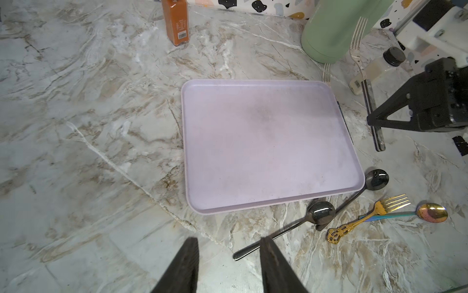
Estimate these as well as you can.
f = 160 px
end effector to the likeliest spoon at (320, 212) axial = 15.9 cm.
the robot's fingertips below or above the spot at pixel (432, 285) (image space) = Above.
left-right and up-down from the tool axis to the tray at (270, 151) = 8.0 cm right, 6.9 cm down.
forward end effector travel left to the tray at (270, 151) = 23.9 cm.
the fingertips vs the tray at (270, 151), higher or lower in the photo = Lower.
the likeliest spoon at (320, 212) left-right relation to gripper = Right.
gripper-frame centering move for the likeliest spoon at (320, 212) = 16.4 cm right, 14.4 cm down.
